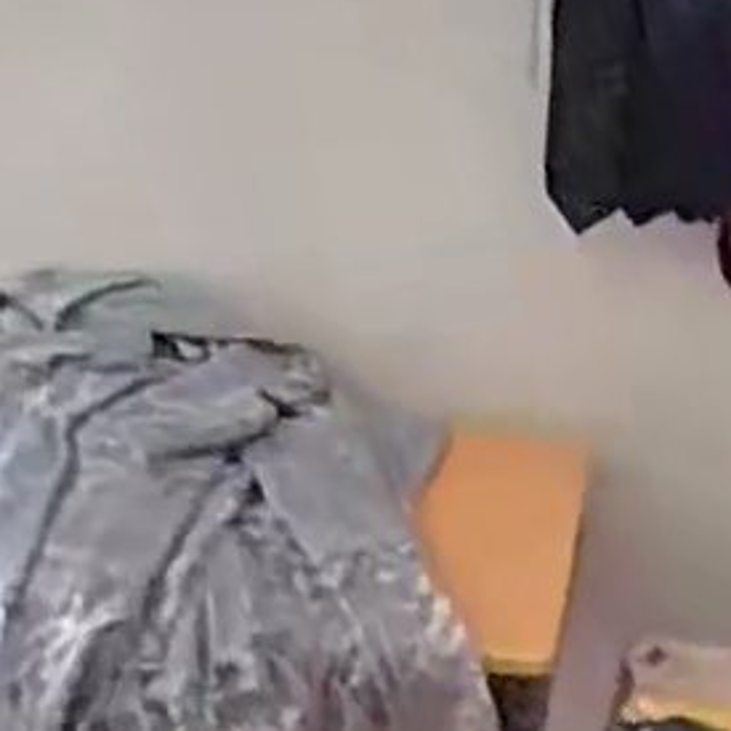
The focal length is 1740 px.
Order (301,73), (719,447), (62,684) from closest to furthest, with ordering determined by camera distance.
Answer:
(62,684), (301,73), (719,447)

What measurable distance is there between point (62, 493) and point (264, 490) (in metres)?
0.174

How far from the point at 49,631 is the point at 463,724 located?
33.6cm

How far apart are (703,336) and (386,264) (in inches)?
12.23

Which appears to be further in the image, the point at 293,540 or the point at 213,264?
the point at 213,264

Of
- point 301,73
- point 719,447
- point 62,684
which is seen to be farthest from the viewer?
point 719,447

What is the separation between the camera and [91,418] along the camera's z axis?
1565 mm

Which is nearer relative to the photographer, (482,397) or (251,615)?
(251,615)

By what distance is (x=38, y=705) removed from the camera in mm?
1374

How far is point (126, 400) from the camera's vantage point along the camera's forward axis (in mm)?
1606

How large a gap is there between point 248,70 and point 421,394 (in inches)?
15.70

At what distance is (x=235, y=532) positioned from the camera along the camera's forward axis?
4.721 feet

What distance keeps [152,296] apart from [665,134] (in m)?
0.533

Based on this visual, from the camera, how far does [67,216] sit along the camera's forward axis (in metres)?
1.745

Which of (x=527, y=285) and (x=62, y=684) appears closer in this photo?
(x=62, y=684)

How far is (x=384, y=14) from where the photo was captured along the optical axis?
145.3cm

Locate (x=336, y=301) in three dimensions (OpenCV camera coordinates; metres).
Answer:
(-0.028, -0.062, 1.719)

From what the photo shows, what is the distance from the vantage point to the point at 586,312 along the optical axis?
1.659 m

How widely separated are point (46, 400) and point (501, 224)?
1.465 feet

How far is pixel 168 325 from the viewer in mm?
1757

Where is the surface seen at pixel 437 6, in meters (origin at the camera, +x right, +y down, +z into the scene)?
(0.059, -0.293, 1.432)

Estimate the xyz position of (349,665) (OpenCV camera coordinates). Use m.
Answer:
(-0.012, 0.235, 1.364)

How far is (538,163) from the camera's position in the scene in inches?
61.86
